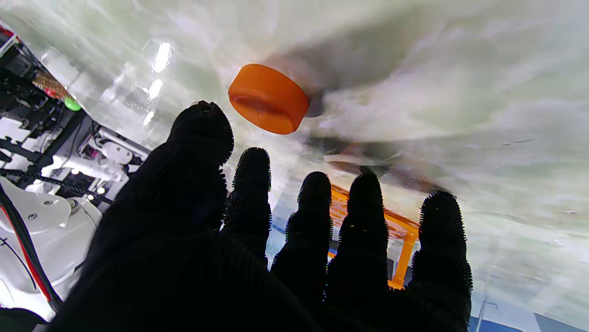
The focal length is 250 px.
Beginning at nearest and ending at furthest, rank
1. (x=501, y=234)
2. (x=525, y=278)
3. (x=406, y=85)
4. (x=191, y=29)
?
(x=406, y=85) < (x=191, y=29) < (x=501, y=234) < (x=525, y=278)

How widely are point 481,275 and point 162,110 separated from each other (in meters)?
0.387

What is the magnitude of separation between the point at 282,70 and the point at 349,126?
3.9cm

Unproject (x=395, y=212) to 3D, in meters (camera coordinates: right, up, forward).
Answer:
(0.085, -0.039, 0.207)

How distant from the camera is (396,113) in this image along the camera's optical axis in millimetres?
91

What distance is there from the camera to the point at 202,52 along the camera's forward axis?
0.373ft

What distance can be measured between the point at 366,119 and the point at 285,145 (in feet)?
0.273

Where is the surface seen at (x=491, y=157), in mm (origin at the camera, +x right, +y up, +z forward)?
(72, 3, 90)

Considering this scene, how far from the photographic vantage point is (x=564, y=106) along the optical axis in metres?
0.060

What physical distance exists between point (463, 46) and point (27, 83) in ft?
18.306

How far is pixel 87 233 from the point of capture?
27.4 centimetres

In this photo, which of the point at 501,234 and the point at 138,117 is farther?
the point at 138,117

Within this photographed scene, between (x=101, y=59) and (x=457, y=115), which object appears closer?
(x=457, y=115)

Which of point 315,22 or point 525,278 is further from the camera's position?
point 525,278

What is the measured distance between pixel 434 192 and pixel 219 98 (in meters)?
0.136

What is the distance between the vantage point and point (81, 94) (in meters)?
0.373

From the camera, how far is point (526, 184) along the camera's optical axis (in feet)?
0.312

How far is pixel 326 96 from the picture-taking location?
3.98 inches

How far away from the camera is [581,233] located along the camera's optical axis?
0.360ft

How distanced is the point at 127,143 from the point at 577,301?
1834 millimetres

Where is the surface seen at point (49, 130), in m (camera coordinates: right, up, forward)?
(-4.168, 0.601, 4.258)

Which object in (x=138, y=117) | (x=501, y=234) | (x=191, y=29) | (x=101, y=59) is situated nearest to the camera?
(x=191, y=29)

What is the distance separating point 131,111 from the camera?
0.319m
